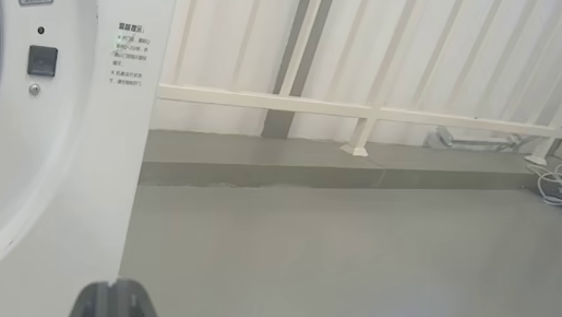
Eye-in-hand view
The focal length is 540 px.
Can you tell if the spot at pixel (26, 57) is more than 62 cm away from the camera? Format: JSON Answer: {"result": false}
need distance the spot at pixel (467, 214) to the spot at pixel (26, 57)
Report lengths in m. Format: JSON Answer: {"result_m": 1.688}
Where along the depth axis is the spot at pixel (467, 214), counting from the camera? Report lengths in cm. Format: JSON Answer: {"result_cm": 186.1}
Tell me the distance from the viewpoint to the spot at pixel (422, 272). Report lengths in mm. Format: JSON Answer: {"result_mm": 1359}
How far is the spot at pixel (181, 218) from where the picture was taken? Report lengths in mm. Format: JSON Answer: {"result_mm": 1244}
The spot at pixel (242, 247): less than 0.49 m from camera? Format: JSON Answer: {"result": false}
